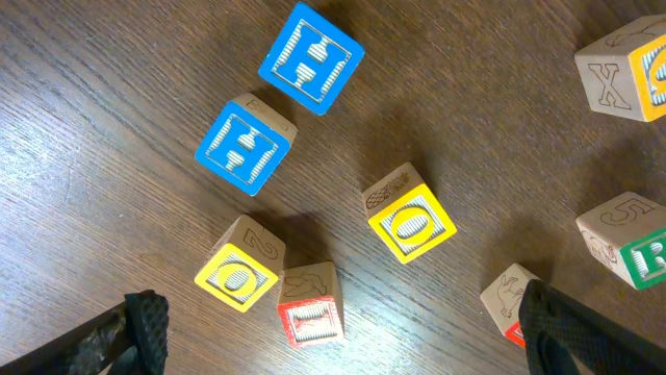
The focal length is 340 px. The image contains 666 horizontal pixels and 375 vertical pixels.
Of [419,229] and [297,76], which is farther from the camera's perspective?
[419,229]

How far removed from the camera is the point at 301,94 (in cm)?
13.0

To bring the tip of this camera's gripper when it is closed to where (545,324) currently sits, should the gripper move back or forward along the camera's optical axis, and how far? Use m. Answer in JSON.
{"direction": "back", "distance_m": 0.019}

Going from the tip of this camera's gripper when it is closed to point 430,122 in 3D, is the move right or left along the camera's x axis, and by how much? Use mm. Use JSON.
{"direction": "right", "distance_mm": 48}

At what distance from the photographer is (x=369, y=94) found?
15.9 centimetres

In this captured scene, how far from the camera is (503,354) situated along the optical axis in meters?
0.222

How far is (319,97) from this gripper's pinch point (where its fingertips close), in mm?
77

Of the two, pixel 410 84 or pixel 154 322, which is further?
pixel 410 84

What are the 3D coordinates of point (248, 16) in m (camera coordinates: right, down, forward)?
(-0.037, -0.075, 0.146)

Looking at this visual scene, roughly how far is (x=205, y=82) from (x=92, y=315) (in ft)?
0.544

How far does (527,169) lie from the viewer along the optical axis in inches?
6.81

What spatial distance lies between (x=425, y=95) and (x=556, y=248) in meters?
0.119

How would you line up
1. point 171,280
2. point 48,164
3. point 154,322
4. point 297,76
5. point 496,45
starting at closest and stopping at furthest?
point 154,322 → point 297,76 → point 496,45 → point 48,164 → point 171,280

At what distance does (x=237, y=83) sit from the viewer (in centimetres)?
15.7

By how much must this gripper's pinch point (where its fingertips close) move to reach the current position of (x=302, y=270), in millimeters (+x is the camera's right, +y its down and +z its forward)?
(-17, 12, 95)

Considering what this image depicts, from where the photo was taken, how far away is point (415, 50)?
0.498 ft

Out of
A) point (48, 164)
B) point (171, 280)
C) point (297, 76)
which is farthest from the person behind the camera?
point (171, 280)

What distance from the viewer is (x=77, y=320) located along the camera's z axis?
21.0 centimetres

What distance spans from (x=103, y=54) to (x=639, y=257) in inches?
10.45

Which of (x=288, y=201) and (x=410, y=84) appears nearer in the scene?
(x=410, y=84)

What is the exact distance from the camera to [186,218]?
0.184m

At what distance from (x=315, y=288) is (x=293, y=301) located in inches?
0.52

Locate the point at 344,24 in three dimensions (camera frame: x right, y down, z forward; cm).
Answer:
(0.5, -7.2, 14.8)

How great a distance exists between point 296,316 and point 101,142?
13.1 cm

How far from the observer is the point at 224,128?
13.4 cm

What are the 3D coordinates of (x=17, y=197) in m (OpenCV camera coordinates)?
(-0.169, 0.005, 0.179)

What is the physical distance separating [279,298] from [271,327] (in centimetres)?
5.2
